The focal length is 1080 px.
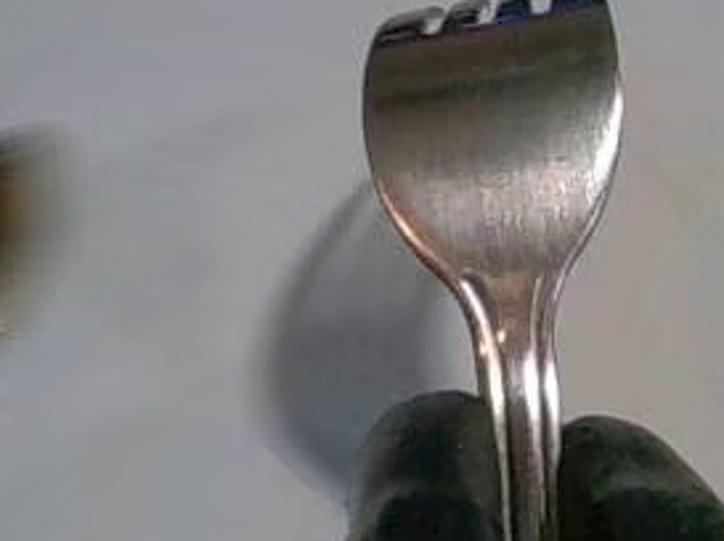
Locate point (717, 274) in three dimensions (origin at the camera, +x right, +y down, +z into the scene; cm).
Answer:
(4.5, 0.0, 13.5)

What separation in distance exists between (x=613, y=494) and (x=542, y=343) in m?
0.03

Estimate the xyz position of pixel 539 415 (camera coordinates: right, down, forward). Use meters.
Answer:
(0.017, 0.014, 0.099)

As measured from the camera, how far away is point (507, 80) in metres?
0.12

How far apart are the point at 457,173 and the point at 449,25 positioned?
0.02 m

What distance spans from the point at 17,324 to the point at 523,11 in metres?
0.08

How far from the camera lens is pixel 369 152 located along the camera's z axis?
11.7 cm

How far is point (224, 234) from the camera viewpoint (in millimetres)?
154

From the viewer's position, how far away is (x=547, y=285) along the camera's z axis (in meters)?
0.11

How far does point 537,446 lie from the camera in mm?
96

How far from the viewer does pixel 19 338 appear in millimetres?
149

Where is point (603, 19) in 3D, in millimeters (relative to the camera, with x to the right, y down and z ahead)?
(26, -27, 118)

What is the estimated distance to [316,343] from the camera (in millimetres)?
142

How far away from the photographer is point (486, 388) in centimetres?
10.3

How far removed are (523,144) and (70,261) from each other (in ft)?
0.24

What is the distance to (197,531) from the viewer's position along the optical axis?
0.13 meters
